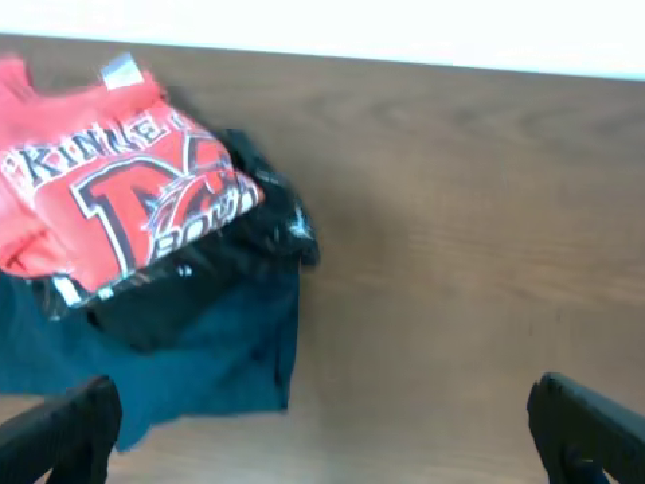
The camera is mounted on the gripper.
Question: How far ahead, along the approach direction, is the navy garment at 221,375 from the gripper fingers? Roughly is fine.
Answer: 8 in ahead.

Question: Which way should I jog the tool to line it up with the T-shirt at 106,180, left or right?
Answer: Should be left.

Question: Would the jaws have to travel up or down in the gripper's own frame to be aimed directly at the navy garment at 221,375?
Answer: Shift down.

